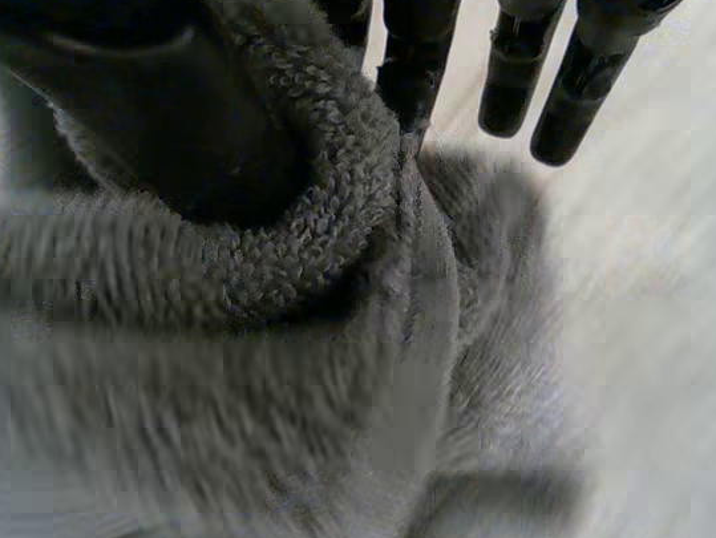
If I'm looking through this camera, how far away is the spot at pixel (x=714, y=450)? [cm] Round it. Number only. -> 50
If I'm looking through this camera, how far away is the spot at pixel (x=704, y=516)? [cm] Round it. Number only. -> 49
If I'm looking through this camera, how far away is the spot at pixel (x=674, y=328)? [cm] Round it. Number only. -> 53
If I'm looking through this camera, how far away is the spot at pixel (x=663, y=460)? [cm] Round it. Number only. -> 51
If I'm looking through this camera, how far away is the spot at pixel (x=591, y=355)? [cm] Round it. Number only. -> 55
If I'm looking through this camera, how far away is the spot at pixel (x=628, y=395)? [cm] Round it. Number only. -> 53
